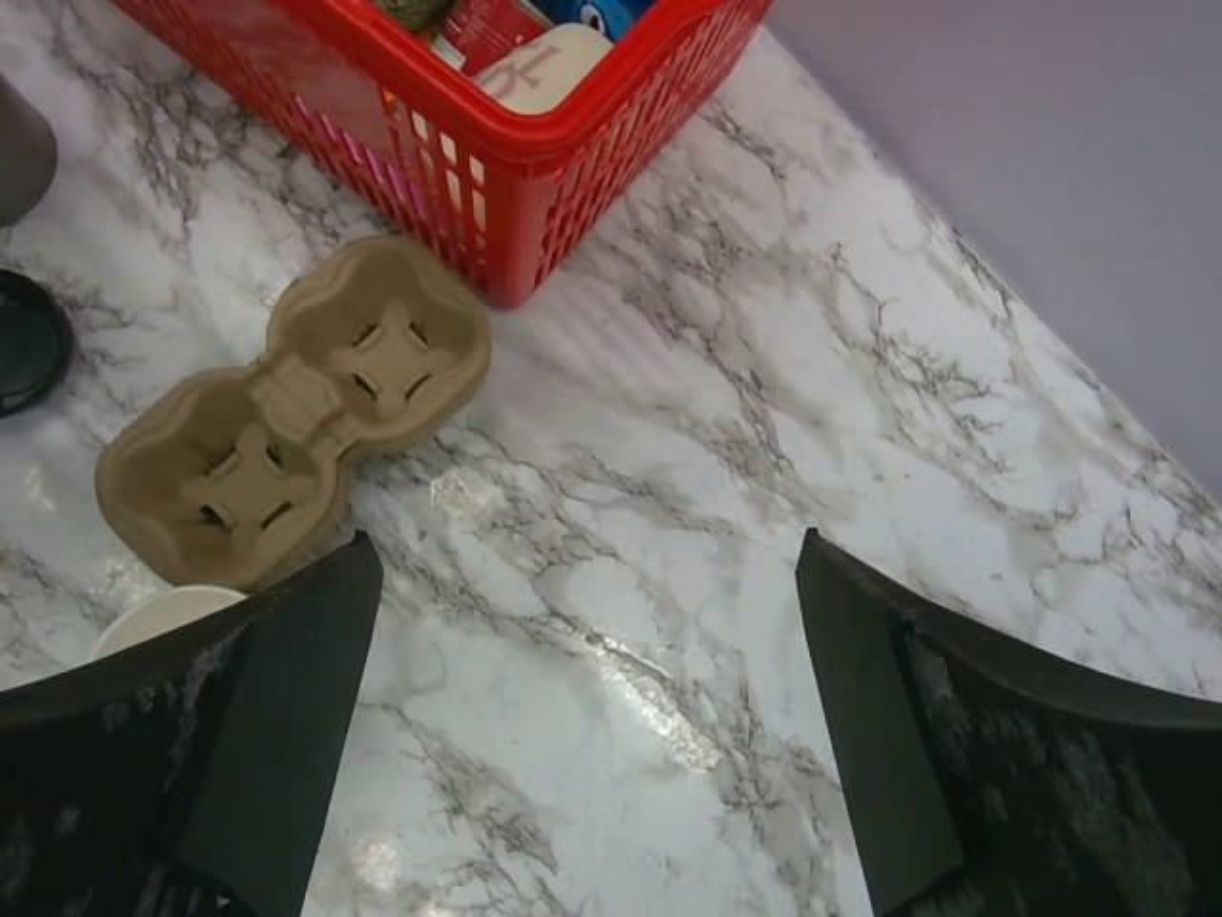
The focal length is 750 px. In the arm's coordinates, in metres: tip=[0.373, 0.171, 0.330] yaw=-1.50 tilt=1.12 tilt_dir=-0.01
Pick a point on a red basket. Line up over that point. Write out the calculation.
Red basket: pixel (573, 134)
Where the gripper would land: (524, 621)
Error right in the image ≈ 0.005 m
Error up in the image ≈ 0.152 m
Image right, in the arm's axes = (cos(yaw), sin(yaw)) = (cos(-1.50), sin(-1.50)) = (0.071, -0.997)
Image up, in the arm's axes = (-sin(yaw), cos(yaw)) = (0.997, 0.071)
Move = error right × image right + error up × image up = 0.005 × (0.071, -0.997) + 0.152 × (0.997, 0.071) = (0.152, 0.006) m
New position = tip + move = (0.373, 0.171) + (0.152, 0.006) = (0.525, 0.177) m
Distance to move = √(0.152² + 0.006²) = 0.152 m
Already lined up (within 0.02 m)? 0.152 ≥ 0.02, so no
